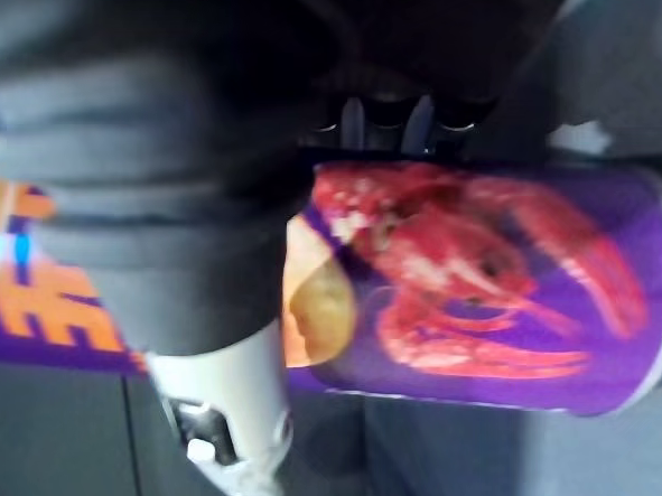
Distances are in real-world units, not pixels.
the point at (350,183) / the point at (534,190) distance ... 46 millimetres
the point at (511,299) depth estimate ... 84 millimetres
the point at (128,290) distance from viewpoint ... 55 millimetres
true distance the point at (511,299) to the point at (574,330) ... 18 millimetres
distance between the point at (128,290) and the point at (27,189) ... 50 millimetres
